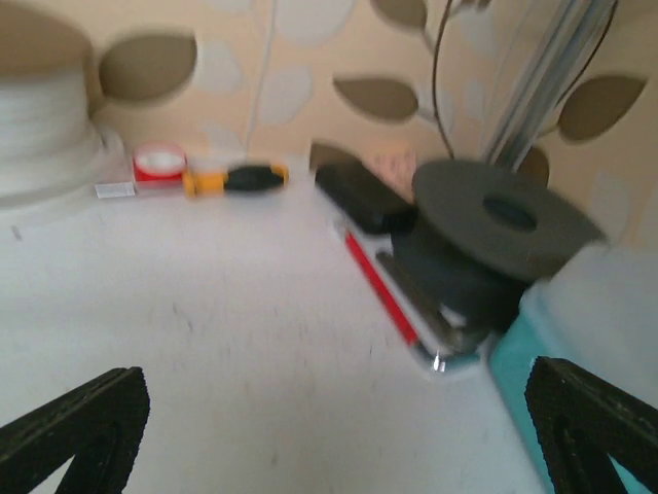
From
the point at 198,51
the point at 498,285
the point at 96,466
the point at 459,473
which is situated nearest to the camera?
the point at 96,466

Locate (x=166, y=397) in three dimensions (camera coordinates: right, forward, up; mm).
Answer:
(-98, 244, -94)

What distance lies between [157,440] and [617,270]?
0.949 ft

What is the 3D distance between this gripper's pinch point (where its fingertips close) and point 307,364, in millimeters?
196

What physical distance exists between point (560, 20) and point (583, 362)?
0.38 metres

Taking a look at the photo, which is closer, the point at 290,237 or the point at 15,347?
the point at 15,347

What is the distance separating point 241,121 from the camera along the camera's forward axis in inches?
18.04

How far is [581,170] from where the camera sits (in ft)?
1.45

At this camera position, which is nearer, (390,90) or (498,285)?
(498,285)

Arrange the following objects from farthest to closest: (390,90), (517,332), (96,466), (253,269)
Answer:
(390,90), (253,269), (517,332), (96,466)

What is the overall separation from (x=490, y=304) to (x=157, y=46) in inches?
16.21

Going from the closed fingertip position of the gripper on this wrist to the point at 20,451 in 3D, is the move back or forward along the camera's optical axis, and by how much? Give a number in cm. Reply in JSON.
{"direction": "back", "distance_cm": 3.6}

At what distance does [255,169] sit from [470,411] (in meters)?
0.29

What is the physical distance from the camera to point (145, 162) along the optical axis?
1.268ft

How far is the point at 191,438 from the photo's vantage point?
0.753 feet

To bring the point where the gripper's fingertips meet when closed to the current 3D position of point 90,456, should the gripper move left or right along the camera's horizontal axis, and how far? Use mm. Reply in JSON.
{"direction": "left", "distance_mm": 50}

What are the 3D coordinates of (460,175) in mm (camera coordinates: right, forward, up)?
(139, 413, 72)

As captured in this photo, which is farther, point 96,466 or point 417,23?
point 417,23

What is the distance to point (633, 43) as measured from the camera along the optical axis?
1.278 feet

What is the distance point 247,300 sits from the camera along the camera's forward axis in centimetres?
31.6

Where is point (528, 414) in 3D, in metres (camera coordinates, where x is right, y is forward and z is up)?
(0.139, 0.271, -0.115)

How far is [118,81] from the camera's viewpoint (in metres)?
0.41

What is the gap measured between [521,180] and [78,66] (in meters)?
0.44

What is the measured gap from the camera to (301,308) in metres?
0.32

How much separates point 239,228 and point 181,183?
0.08 meters

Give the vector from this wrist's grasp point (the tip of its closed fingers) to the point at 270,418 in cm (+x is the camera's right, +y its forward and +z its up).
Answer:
(-3.5, 15.4, -7.5)

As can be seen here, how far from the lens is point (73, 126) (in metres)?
0.34
